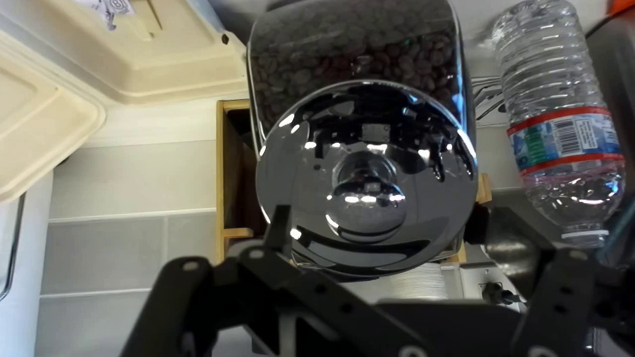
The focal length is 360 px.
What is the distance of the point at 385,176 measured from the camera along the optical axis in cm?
20.0

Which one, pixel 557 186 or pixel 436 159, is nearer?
pixel 436 159

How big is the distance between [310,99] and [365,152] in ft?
0.14

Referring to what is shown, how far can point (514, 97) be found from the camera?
0.29 metres

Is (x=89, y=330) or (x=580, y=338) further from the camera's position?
(x=89, y=330)

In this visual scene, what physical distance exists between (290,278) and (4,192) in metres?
0.38

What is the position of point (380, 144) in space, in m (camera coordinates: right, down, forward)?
(0.034, -0.019, 0.199)

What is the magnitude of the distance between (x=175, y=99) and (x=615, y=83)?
0.39 meters

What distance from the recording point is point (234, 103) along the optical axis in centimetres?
41.7

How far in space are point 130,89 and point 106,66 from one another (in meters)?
0.03

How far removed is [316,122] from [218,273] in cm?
11.5

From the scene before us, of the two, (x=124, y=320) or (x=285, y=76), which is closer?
(x=285, y=76)

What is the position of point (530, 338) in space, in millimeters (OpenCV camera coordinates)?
(42, 32, 72)

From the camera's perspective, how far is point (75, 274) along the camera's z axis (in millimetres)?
504

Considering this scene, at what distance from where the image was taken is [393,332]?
2.91 inches

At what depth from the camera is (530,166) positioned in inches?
10.83

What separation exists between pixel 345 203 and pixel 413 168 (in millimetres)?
43

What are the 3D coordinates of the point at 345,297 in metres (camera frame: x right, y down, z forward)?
(0.006, 0.028, 0.088)

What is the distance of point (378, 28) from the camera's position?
218 millimetres

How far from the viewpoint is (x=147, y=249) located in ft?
1.67

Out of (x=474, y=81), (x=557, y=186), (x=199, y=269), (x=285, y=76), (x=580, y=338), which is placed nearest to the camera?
(x=580, y=338)

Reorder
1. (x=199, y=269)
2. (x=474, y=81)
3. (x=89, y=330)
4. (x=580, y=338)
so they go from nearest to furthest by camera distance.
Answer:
(x=580, y=338) → (x=199, y=269) → (x=474, y=81) → (x=89, y=330)

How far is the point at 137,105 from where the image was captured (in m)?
0.33
